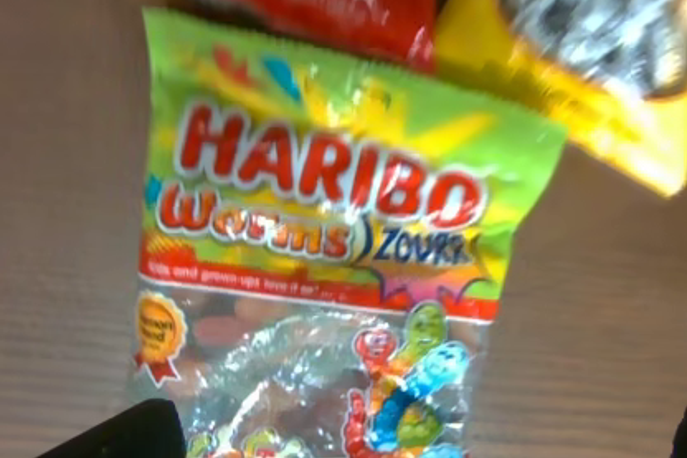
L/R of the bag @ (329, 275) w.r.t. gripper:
Left
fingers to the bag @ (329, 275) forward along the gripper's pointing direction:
0.10 m
